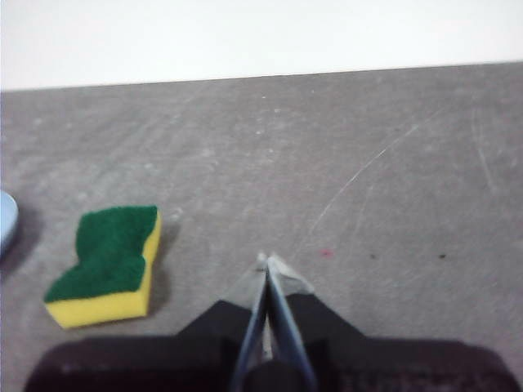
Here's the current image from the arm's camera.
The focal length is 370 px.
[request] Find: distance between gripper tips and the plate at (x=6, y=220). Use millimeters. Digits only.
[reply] 355
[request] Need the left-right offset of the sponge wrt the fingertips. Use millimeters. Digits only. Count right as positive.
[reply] -118
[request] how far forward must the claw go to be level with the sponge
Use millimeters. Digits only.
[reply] 123
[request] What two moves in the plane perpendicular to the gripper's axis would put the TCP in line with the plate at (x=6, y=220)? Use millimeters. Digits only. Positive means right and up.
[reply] (-263, -86)
